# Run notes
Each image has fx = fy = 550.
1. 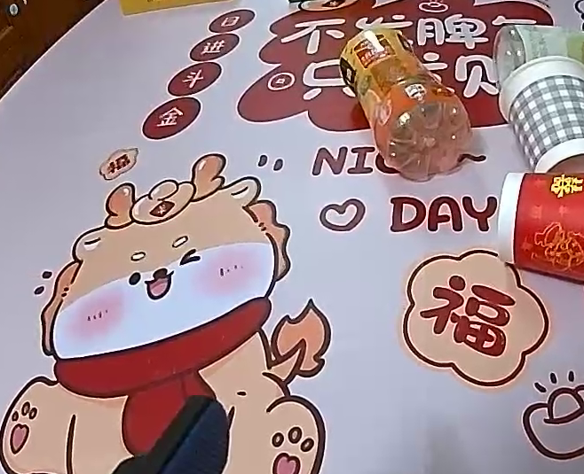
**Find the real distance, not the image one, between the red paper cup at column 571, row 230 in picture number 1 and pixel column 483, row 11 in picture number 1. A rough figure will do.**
0.39m.

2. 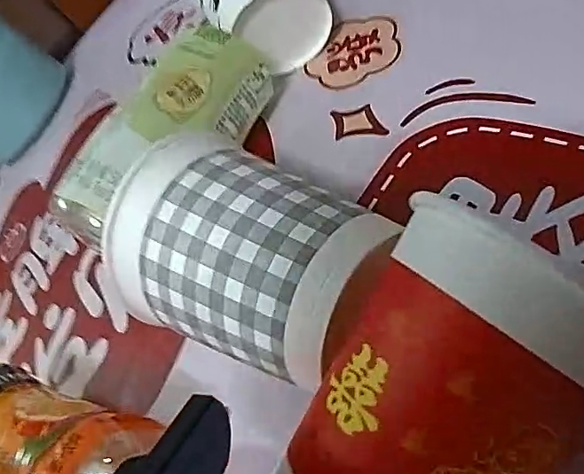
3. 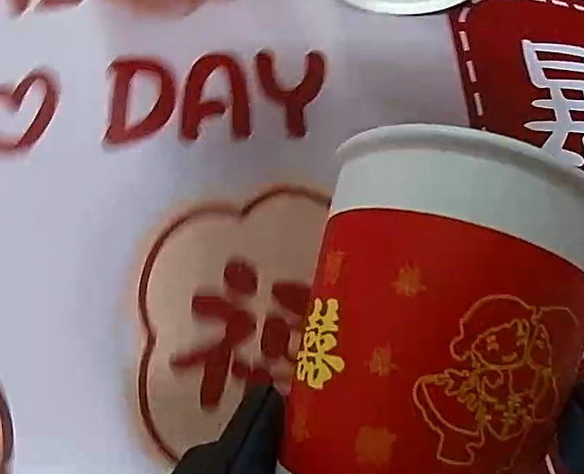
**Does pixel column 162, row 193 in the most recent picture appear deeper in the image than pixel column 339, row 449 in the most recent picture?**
Yes.

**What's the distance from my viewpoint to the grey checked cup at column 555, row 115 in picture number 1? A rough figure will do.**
0.31m.

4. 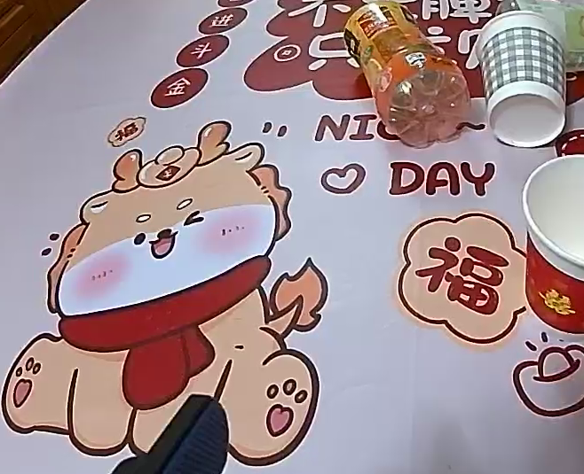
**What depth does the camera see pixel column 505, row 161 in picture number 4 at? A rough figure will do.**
0.35m.

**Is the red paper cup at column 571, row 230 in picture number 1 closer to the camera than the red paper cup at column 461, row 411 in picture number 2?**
No.

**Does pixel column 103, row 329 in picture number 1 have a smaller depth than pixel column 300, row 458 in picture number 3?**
No.

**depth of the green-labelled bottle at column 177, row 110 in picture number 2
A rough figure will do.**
0.22m.

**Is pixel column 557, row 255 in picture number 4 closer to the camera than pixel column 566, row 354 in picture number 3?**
No.

